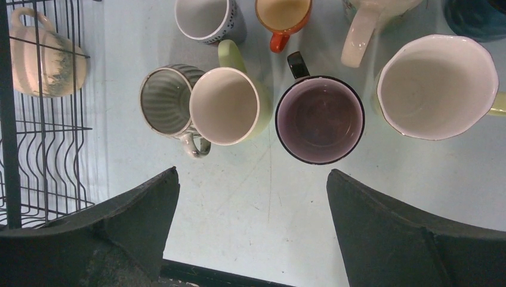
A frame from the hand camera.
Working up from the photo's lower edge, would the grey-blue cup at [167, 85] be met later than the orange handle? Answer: no
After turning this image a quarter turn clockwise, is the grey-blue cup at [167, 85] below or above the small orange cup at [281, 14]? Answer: above
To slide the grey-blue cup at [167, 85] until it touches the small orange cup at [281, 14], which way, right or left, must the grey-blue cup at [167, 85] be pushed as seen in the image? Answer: right
